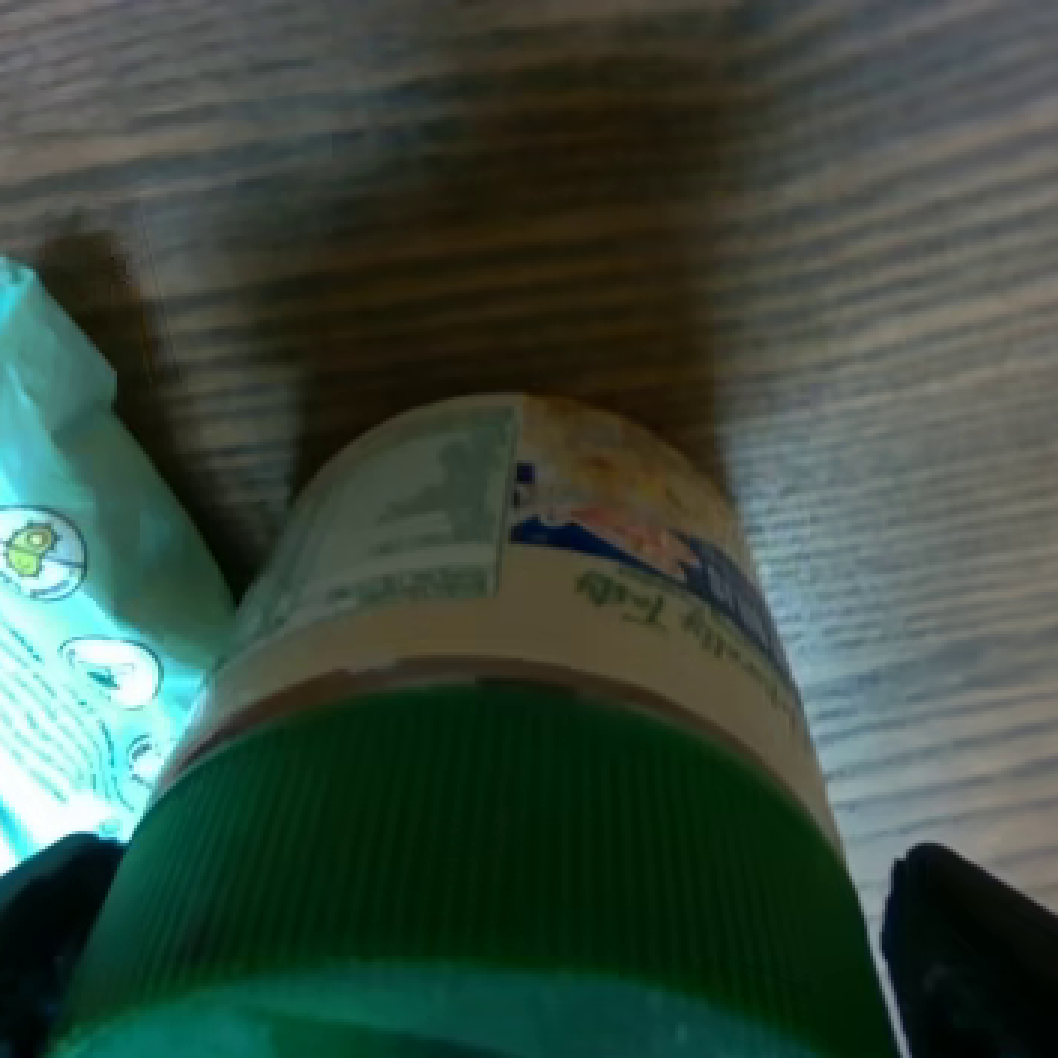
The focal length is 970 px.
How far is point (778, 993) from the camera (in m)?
0.06
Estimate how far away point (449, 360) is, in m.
0.12
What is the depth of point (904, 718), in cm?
15.0
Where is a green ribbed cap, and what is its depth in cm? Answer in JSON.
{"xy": [467, 880], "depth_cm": 6.0}
